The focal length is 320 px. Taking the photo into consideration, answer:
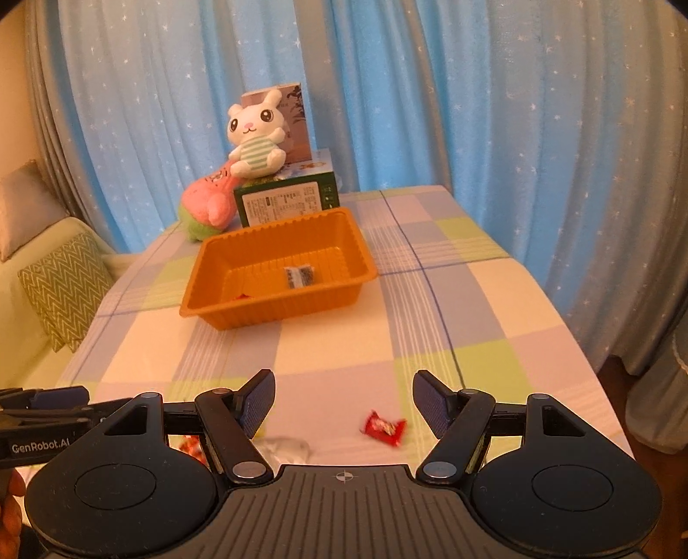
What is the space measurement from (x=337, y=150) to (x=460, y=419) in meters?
0.847

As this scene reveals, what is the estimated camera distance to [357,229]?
51.0cm

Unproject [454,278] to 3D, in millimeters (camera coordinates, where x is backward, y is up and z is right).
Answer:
(-485, 3, 171)

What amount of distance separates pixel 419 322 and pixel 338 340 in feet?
0.358

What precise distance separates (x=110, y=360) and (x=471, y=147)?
97.8 cm

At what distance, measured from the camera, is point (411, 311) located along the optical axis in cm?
44.0

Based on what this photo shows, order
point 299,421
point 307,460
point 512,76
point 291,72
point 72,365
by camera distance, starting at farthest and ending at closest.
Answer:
point 291,72
point 512,76
point 72,365
point 299,421
point 307,460

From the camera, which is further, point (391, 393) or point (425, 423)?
point (391, 393)

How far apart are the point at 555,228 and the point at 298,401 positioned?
951 millimetres

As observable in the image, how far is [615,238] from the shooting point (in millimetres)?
785

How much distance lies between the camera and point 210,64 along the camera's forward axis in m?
0.799

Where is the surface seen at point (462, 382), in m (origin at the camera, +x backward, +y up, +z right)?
(-0.331, -0.112, 0.131)

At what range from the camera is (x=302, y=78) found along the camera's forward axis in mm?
798

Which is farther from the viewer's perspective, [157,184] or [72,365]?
[157,184]

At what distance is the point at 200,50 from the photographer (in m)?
0.756

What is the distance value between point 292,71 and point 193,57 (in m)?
0.338

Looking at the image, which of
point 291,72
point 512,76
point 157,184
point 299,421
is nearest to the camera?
point 299,421

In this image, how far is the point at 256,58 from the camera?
0.765 metres

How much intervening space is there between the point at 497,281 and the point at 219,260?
18.67 inches

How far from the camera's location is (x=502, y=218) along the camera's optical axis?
2.927 feet

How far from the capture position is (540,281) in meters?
1.008

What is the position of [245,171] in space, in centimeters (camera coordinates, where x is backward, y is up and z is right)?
(-60.3, 21.6, -19.5)
